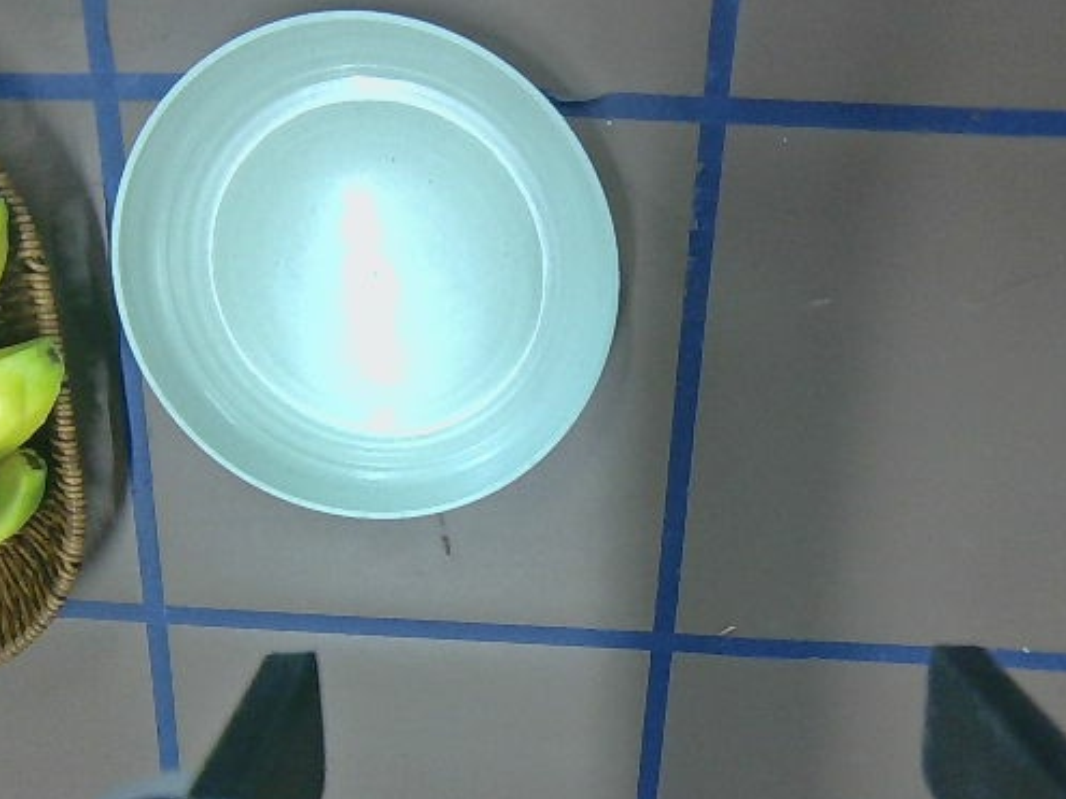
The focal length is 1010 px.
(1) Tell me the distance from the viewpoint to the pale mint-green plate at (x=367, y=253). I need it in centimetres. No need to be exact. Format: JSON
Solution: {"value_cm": 40}
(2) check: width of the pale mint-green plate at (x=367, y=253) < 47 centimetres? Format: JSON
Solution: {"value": true}
